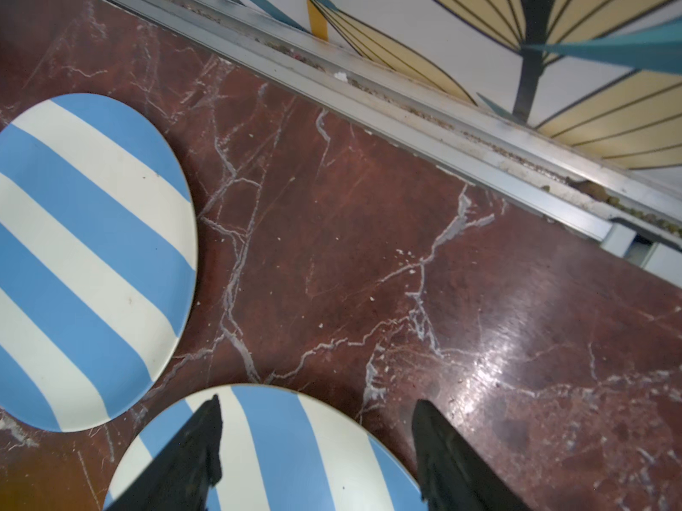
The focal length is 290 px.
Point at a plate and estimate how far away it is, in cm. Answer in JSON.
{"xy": [73, 249], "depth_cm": 19.5}
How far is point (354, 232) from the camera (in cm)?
15.5
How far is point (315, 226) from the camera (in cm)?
16.0
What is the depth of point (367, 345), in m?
0.15
